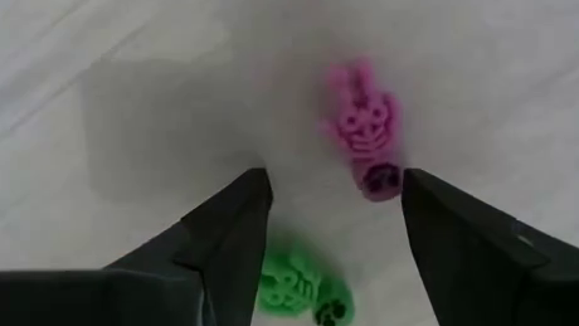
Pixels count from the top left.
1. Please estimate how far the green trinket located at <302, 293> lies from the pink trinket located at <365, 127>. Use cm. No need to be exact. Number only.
5
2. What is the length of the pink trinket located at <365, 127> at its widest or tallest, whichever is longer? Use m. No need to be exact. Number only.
0.04
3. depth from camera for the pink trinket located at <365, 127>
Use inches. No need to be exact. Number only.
4
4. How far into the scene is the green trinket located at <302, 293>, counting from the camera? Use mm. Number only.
105
